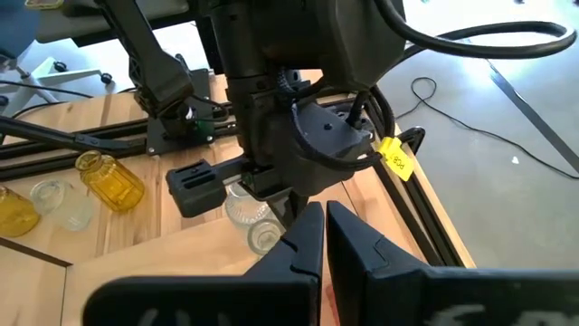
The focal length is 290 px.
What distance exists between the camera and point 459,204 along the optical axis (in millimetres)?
1407

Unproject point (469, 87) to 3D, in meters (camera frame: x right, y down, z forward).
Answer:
(1.111, -0.481, 1.855)

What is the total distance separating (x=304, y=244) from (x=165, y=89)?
441mm

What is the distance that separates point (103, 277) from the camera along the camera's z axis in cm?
38.6

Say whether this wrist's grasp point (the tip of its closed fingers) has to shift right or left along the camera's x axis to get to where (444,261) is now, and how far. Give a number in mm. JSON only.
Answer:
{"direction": "right", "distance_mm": 206}

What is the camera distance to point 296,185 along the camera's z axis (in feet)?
0.643

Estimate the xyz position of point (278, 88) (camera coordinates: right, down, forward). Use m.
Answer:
(-0.012, -0.052, 0.205)

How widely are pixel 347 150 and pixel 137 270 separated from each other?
35.5cm

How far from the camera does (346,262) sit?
7.3 cm

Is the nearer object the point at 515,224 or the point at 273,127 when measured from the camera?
the point at 273,127

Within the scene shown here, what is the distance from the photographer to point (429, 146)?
1.611 metres

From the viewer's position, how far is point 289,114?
0.199m

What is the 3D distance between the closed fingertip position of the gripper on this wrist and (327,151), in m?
0.071

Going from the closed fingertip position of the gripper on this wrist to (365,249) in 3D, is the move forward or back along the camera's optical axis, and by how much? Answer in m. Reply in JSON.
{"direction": "back", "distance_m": 0.041}

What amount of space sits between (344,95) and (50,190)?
530mm

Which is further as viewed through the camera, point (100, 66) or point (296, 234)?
point (100, 66)

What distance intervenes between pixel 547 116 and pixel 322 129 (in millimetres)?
2105

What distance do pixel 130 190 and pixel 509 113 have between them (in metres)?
2.002

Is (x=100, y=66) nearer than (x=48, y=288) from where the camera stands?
No

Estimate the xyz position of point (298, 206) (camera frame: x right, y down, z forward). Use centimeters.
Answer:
(0.4, 4.0, 26.7)

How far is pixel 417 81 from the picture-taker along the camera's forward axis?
190.3cm

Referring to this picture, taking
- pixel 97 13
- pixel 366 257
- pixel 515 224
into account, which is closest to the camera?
pixel 366 257

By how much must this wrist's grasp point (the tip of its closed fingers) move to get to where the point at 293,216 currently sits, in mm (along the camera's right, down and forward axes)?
(-12, 31, 164)

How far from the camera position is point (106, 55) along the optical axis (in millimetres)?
2087

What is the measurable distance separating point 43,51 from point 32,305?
8.103 feet

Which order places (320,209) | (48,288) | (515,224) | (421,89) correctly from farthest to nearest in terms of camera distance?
(421,89), (515,224), (48,288), (320,209)

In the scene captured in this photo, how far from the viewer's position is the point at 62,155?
542 millimetres
